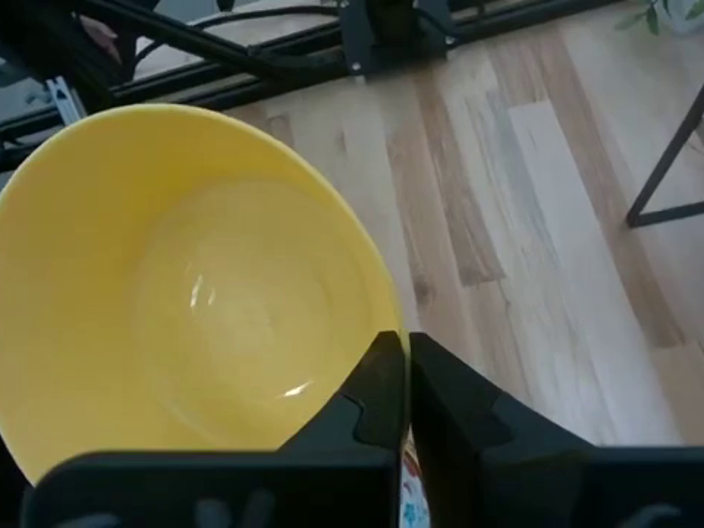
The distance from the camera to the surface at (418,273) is forty-five centimetres.
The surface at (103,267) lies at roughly fifteen centimetres from the camera.
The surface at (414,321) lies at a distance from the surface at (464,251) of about eight centimetres.
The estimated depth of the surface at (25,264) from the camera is thirteen centimetres.
